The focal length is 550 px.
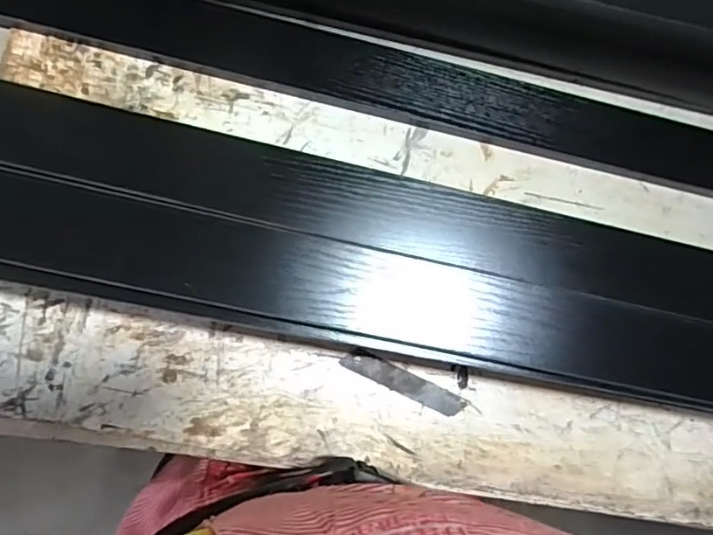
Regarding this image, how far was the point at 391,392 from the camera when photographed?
41.8cm

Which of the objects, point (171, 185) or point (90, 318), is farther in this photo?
point (171, 185)

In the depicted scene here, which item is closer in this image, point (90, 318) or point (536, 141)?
point (90, 318)

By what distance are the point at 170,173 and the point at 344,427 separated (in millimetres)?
380

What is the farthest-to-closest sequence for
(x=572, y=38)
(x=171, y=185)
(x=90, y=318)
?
(x=171, y=185), (x=572, y=38), (x=90, y=318)

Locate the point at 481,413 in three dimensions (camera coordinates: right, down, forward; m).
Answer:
(0.095, 0.111, 0.421)

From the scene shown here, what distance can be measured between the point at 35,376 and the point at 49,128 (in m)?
0.324

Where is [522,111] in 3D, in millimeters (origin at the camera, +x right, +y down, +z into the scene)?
(135, -127, 451)

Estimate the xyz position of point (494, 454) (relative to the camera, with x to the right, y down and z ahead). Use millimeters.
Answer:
(105, 142, 420)

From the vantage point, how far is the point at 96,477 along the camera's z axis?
1.207m

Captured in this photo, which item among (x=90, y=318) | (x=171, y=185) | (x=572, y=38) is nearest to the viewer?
(x=90, y=318)

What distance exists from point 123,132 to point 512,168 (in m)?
0.425

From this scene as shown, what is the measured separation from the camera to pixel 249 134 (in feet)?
1.411

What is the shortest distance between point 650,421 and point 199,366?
35.4 cm

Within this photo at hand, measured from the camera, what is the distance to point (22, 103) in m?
0.568

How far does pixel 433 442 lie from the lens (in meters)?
0.414

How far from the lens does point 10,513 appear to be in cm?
118.0

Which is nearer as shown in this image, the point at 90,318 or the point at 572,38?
the point at 90,318

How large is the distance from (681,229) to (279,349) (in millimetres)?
356

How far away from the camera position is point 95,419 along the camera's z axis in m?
0.387

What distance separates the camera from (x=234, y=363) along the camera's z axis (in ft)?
1.326

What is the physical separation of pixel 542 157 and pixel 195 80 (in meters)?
0.286

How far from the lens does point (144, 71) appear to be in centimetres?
42.5
